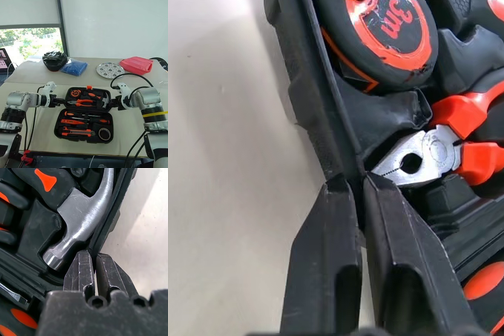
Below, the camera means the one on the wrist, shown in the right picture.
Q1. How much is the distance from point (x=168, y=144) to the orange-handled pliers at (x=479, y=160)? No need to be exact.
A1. about 12 cm

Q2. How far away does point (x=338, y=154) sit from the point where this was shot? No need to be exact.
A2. about 10 cm

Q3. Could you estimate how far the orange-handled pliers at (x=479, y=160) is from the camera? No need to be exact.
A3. about 12 cm

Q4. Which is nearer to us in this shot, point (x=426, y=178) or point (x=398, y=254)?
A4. point (x=398, y=254)

